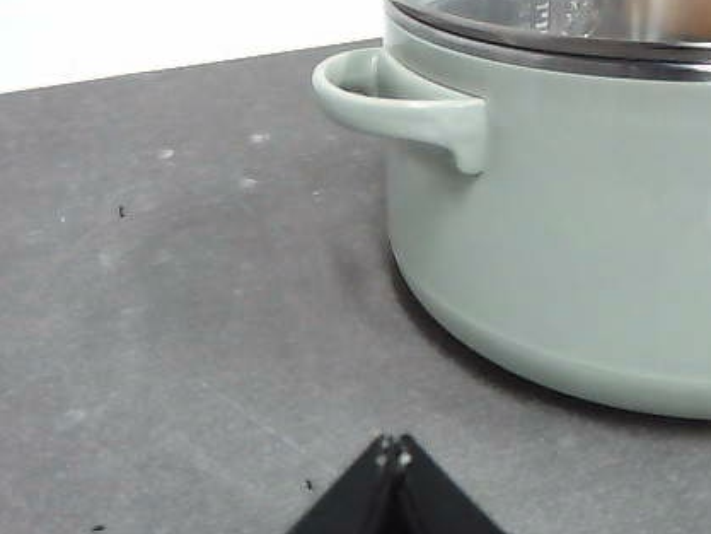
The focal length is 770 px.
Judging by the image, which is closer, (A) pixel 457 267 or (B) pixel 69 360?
(A) pixel 457 267

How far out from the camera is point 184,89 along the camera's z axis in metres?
0.662

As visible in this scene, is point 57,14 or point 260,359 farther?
point 57,14

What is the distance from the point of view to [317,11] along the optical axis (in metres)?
0.734

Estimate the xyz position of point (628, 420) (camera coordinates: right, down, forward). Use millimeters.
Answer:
(102, 57, 283)

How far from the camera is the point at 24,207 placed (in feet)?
1.613

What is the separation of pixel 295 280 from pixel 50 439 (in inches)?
5.37

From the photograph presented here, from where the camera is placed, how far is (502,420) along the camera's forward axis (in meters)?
0.290

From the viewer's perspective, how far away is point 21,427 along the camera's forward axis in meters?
0.316

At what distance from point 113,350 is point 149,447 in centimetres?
7.0

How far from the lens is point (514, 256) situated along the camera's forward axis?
255mm

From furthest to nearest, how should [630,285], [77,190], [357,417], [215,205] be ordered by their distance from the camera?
[77,190] > [215,205] > [357,417] > [630,285]

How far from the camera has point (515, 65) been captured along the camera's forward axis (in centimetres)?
22.6

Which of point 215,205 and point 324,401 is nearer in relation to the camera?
point 324,401

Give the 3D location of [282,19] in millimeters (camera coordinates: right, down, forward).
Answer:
(-67, -227, 730)

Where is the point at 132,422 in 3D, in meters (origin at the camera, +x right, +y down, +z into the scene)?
(-0.089, 0.062, 0.312)

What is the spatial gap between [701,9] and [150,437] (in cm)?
31.3

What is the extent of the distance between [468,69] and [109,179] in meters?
0.338

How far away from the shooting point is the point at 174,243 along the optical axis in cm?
43.7

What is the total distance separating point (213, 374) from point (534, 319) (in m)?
0.144

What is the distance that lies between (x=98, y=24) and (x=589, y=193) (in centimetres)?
58.3

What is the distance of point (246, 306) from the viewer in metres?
0.376

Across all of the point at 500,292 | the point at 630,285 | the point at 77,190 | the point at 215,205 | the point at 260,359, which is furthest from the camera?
the point at 77,190
